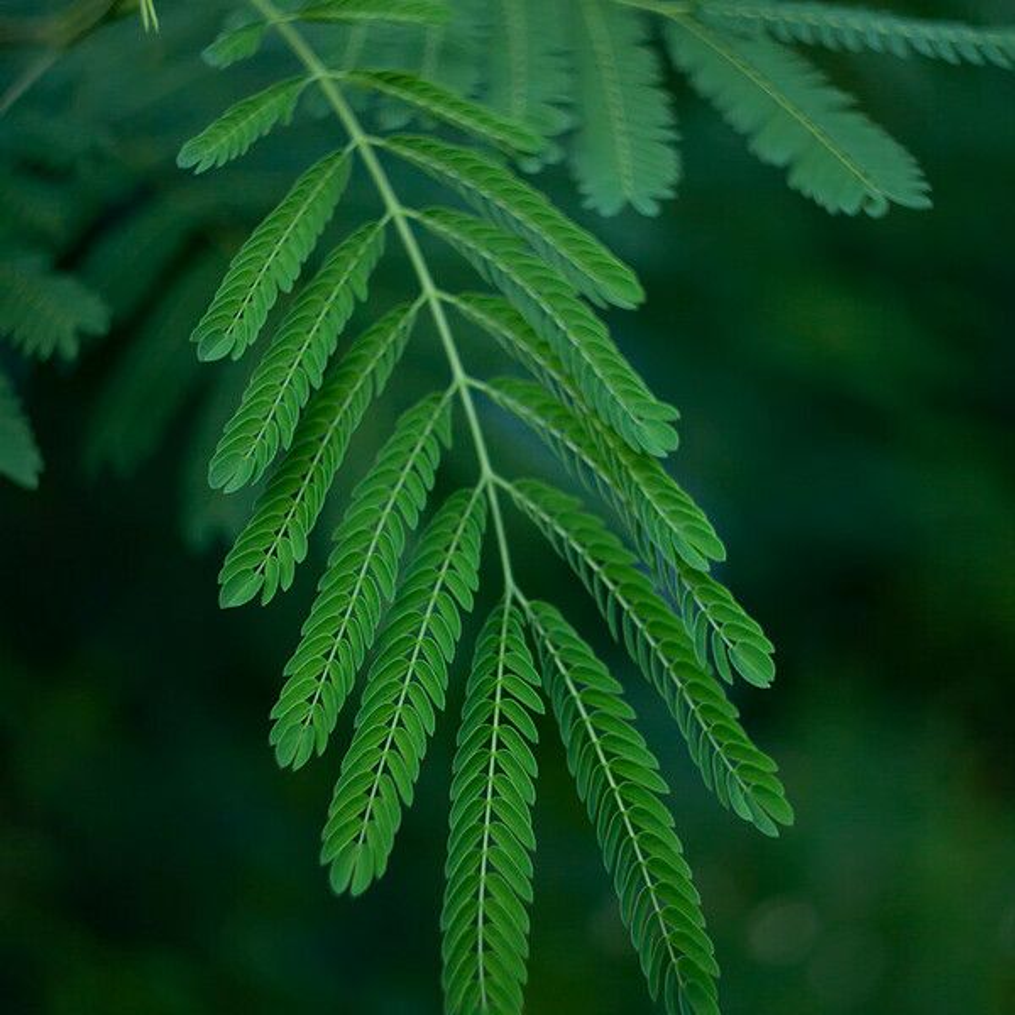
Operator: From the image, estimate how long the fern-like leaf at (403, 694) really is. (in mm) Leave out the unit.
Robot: 76
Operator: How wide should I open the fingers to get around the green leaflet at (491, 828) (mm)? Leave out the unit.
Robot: 14
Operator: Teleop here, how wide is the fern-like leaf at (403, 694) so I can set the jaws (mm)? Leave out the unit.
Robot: 14
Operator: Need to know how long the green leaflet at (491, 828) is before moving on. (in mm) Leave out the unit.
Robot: 73
